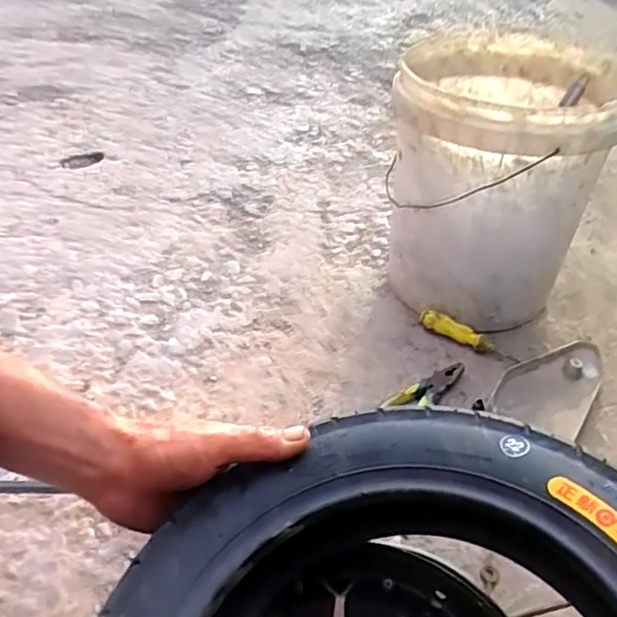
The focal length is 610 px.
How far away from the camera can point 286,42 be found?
2195 mm

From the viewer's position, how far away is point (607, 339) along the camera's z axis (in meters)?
0.965

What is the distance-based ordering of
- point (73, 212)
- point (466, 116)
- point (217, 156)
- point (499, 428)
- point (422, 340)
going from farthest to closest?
1. point (217, 156)
2. point (73, 212)
3. point (422, 340)
4. point (466, 116)
5. point (499, 428)

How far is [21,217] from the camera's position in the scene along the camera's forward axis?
1.214 metres

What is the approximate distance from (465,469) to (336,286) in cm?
68.7

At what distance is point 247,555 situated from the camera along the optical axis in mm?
373

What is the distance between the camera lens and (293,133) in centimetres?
152.5

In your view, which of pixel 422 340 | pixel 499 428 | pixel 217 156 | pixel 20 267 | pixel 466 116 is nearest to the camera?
pixel 499 428

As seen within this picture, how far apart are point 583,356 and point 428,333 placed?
0.224m

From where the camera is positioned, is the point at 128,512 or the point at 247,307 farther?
the point at 247,307

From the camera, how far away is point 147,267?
1.088 meters

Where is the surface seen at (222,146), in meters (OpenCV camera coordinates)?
(-0.209, -0.395, 1.482)

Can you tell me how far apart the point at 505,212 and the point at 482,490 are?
54.9cm

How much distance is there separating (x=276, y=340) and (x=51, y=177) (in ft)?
2.430

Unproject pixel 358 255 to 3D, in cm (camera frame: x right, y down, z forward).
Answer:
(9.3, -9.8, 112.4)

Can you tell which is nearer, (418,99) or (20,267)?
(418,99)

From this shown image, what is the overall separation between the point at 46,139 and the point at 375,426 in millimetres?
1380

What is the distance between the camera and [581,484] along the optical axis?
34.8cm

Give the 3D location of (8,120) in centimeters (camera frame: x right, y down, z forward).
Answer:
(-78.7, -49.3, 161.0)

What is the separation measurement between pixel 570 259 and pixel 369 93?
36.88 inches

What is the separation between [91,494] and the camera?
40.1cm

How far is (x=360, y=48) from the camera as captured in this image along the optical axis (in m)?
2.106
